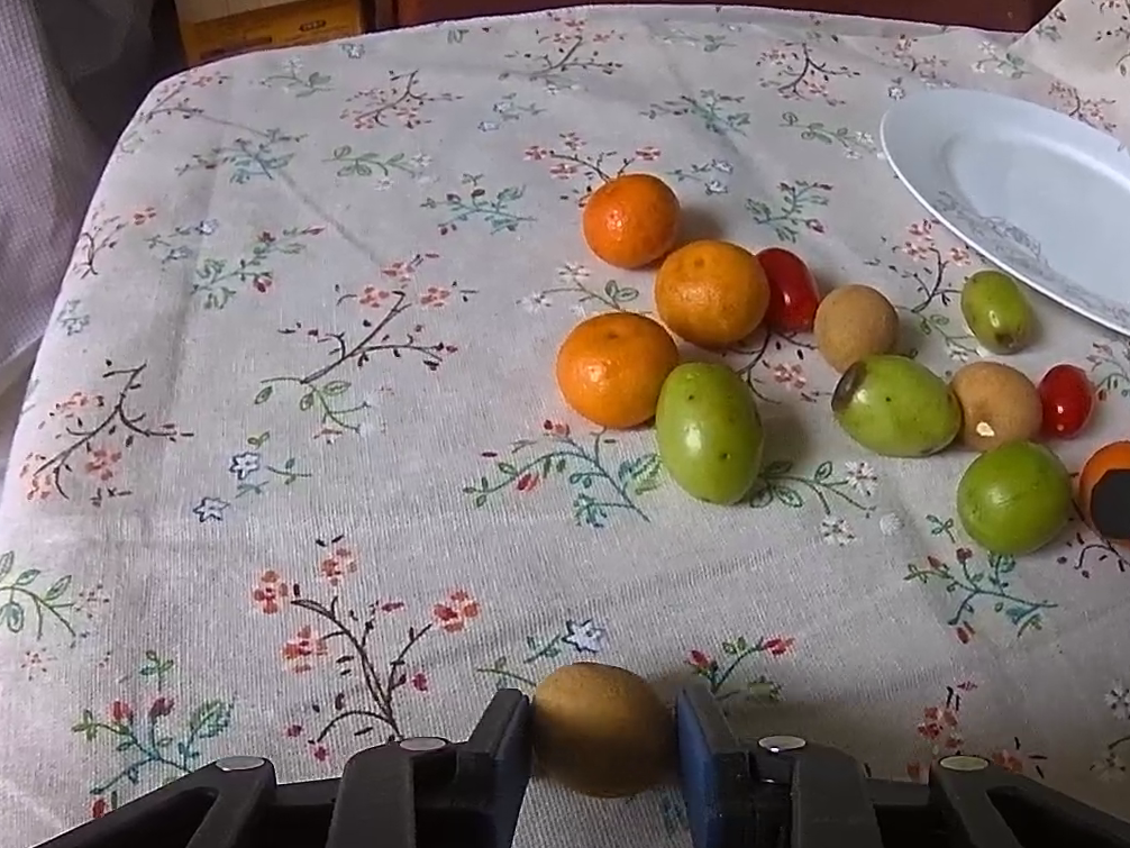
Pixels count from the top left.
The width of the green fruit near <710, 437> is 3 cm.
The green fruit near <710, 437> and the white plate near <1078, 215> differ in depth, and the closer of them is the green fruit.
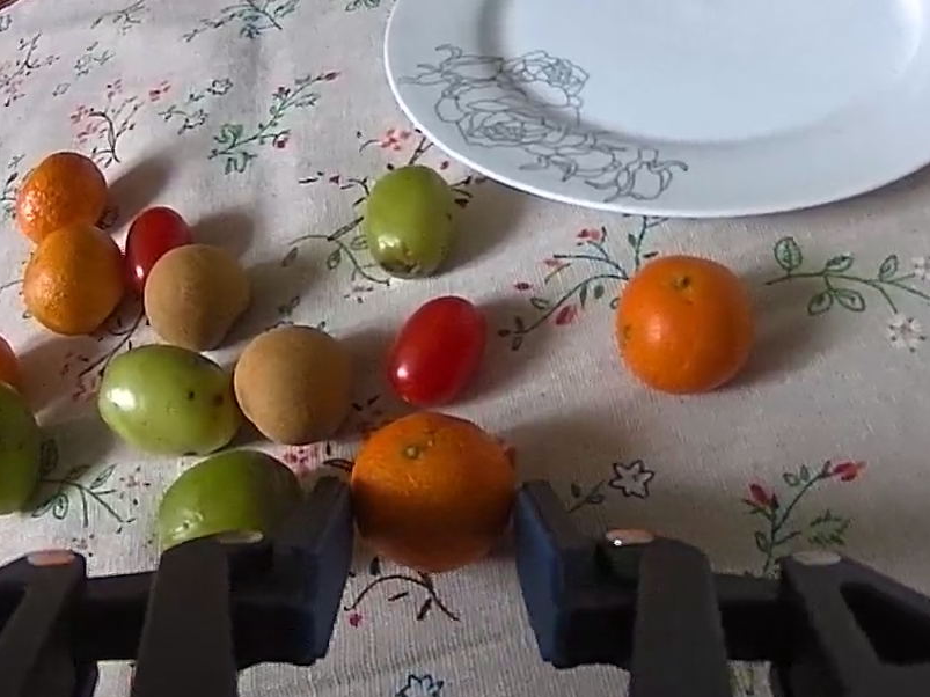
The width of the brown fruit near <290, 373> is 3 cm.
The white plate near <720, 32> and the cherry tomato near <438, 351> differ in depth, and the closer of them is the cherry tomato.
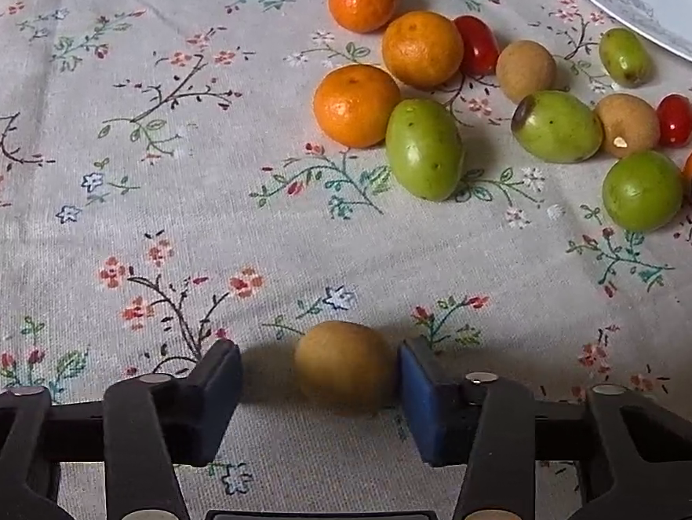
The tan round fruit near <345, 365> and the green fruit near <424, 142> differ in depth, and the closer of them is the tan round fruit.
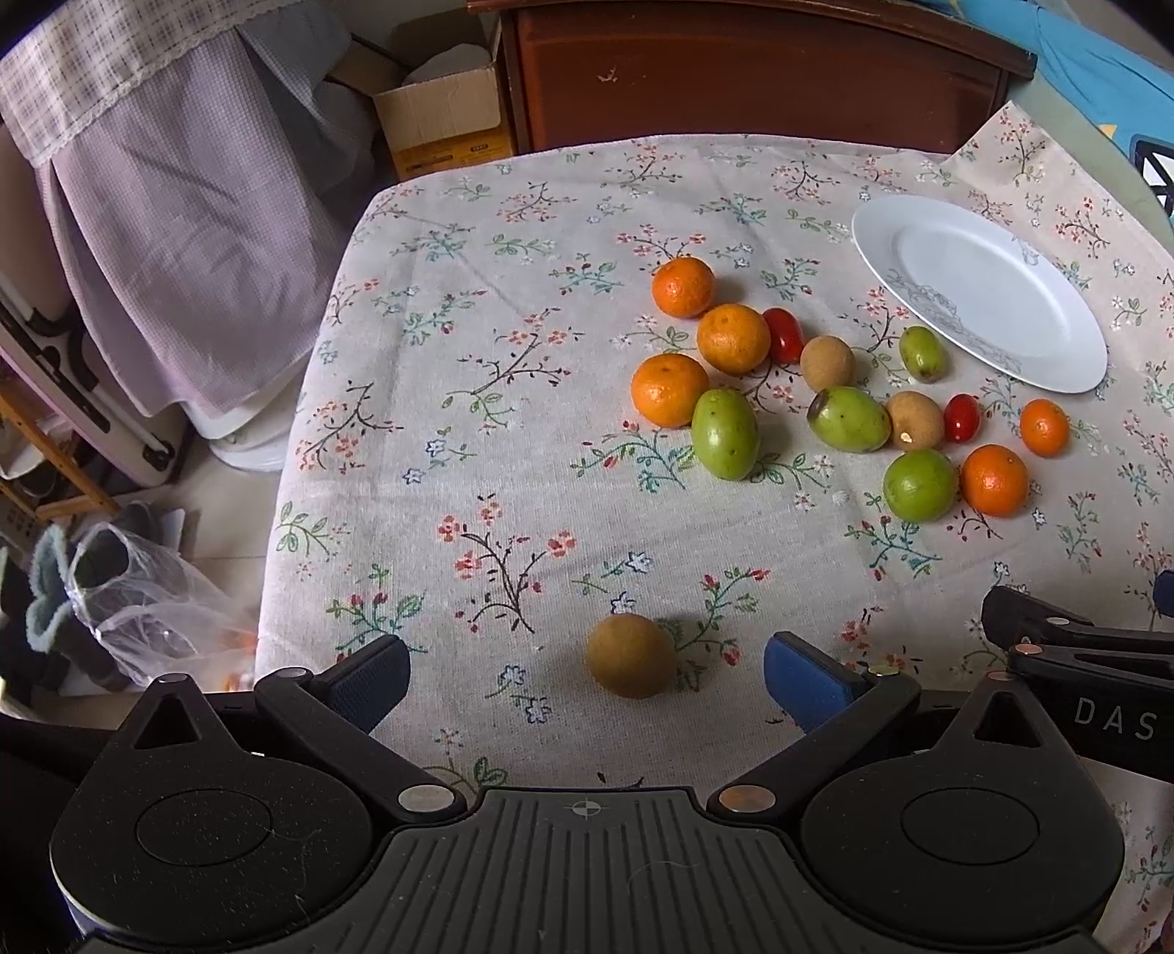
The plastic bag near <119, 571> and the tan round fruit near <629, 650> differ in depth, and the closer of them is the tan round fruit.
